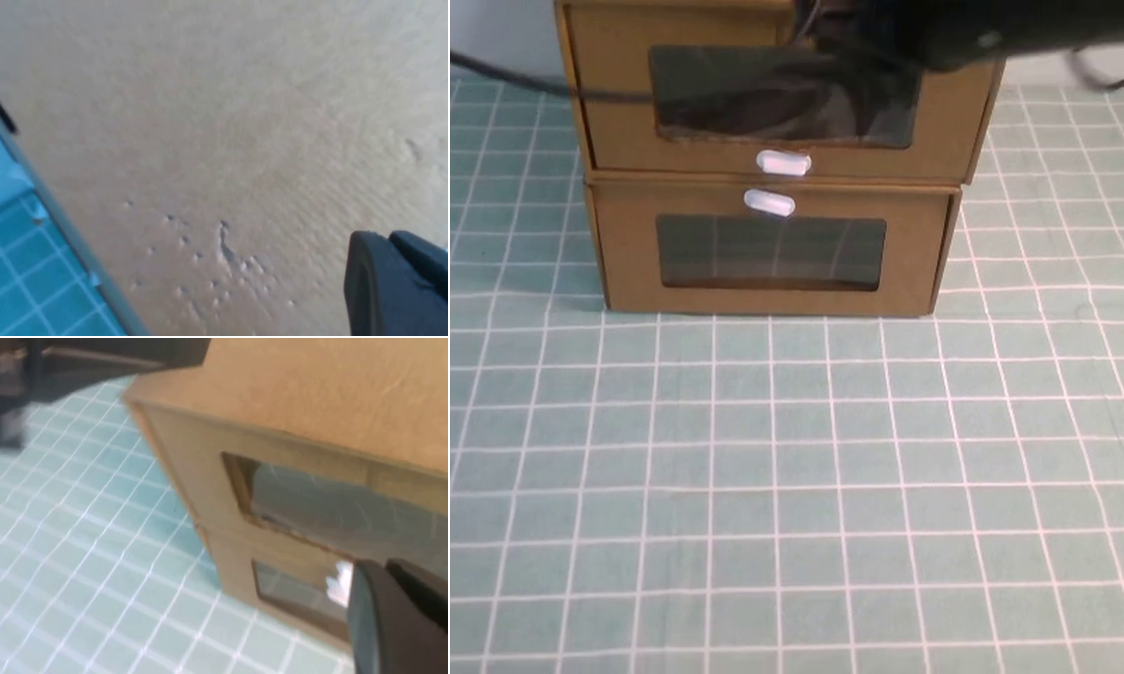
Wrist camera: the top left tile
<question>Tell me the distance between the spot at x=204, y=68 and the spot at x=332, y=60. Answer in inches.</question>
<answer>2.4 in</answer>
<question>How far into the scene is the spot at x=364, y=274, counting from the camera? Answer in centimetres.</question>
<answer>9.8 cm</answer>
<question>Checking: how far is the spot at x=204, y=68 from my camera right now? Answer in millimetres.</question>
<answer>192 mm</answer>
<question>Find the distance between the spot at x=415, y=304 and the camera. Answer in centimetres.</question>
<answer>8.0 cm</answer>
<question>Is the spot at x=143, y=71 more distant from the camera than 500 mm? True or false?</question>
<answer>false</answer>
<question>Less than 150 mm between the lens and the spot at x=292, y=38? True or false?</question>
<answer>false</answer>
